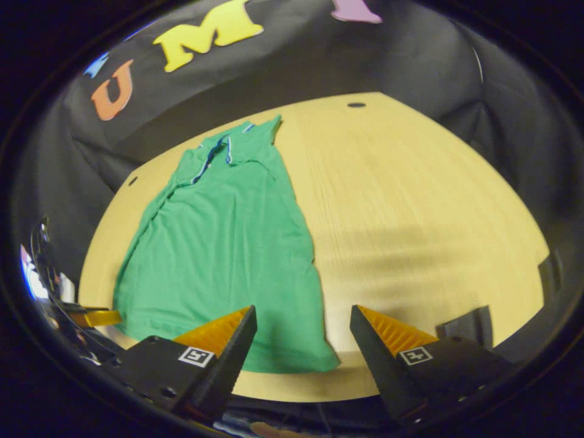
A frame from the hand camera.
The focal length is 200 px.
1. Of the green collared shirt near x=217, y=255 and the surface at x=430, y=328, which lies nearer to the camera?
The surface at x=430, y=328 is nearer.
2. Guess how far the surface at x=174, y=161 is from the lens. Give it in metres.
Looks like 0.51 m.
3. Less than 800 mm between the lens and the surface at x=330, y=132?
yes
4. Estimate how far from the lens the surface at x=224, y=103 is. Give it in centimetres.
About 52 cm from the camera.
